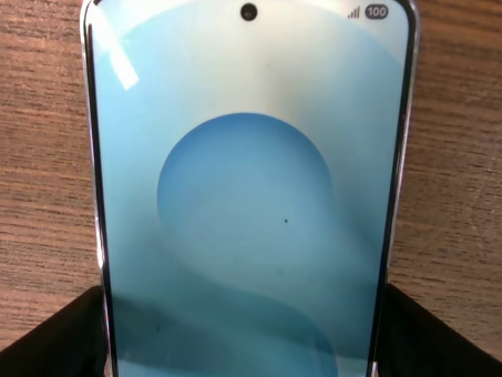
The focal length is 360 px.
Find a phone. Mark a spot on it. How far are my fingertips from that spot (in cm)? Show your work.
Where the fingertips would meet: pixel (237, 305), depth ≈ 9.5 cm
Phone: pixel (248, 77), depth ≈ 7.4 cm
Ahead = object depth - fingertip depth = 7.4 - 9.5 = -2.1 cm
Right of the fingertips ≈ 0.3 cm
Down from the fingertips ≈ -5.5 cm
Total distance = √(ahead² + right² + down²) = √((-2.1)² + 0.3² + (-5.5)²) = 5.9 cm
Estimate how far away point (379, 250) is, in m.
0.08
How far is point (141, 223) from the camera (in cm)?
8.1
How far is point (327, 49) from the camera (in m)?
0.07
